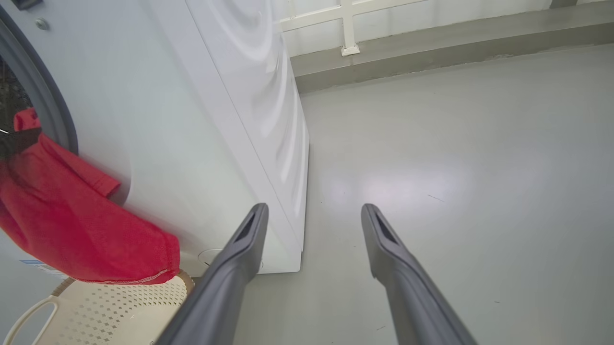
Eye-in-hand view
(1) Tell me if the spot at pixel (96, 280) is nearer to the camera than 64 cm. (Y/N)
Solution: Y.
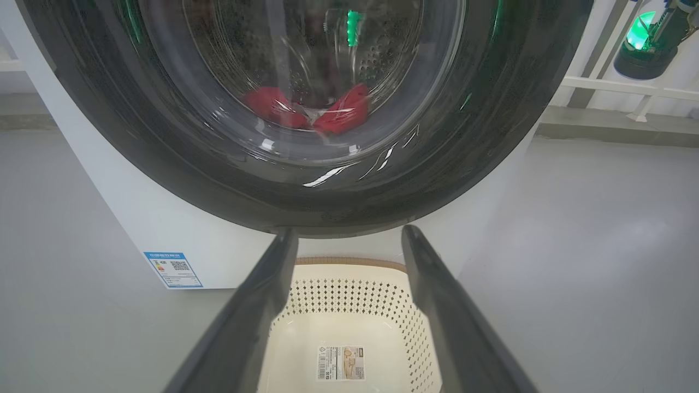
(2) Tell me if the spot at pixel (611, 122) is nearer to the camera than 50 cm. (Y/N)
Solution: N.
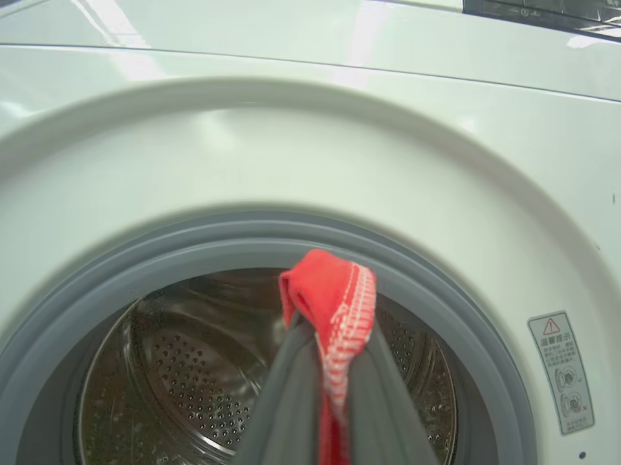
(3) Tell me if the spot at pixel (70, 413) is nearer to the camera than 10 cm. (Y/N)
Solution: N.
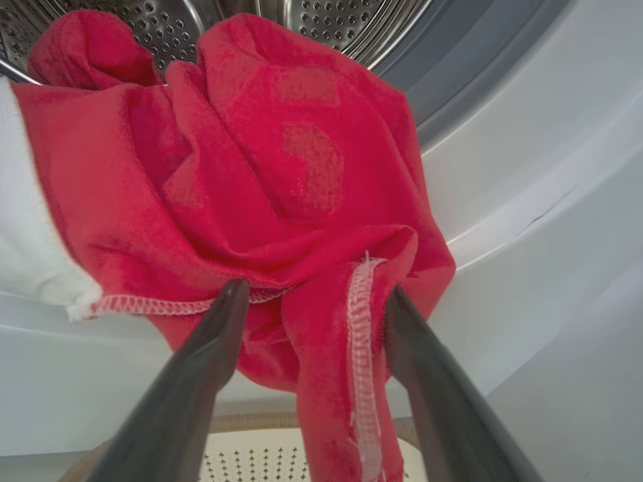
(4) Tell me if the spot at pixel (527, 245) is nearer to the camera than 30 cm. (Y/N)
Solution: Y.
